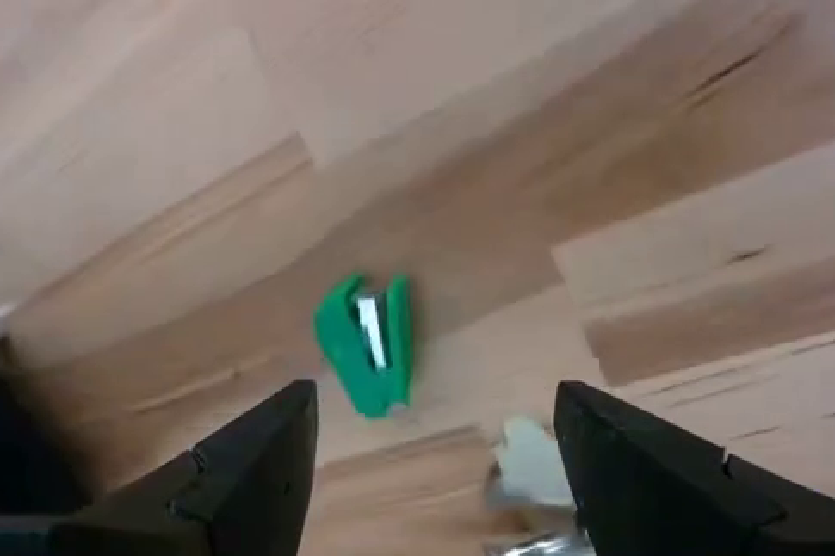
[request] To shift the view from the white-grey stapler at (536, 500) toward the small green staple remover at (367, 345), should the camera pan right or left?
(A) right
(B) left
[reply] B
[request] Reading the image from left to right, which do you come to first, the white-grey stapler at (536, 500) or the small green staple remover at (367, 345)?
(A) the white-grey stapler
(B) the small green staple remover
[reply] B
